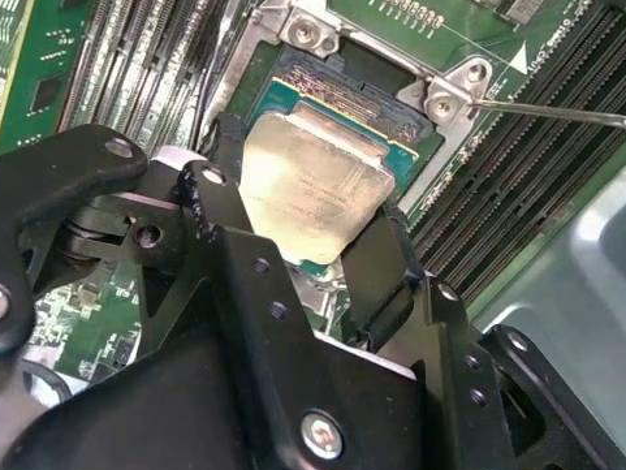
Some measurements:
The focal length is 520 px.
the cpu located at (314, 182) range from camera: 14.2 centimetres
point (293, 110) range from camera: 13.4 centimetres
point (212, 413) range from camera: 6.5 centimetres
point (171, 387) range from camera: 6.5 centimetres
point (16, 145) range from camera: 13.3 centimetres
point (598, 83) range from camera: 15.5 centimetres
